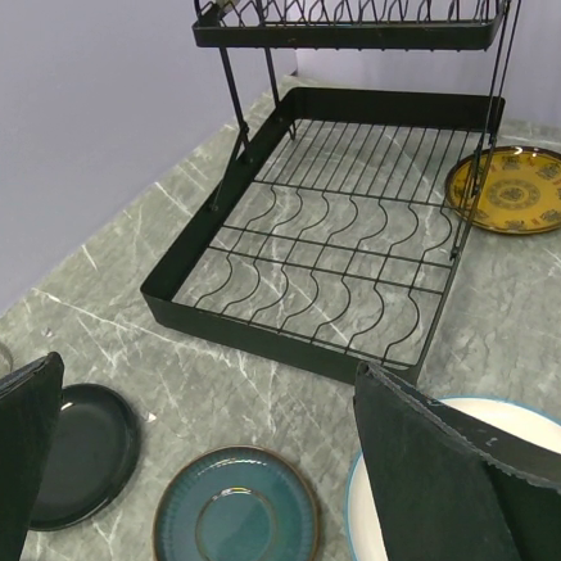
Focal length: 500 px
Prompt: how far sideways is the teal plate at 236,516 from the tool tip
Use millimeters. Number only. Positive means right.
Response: 13

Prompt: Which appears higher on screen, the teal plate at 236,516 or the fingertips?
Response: the fingertips

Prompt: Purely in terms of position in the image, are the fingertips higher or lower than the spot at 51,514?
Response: higher

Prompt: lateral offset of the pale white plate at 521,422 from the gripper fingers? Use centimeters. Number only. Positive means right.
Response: 24.6

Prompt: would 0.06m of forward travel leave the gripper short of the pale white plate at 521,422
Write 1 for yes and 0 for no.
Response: 1

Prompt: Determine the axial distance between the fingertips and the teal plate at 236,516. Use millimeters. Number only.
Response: 56

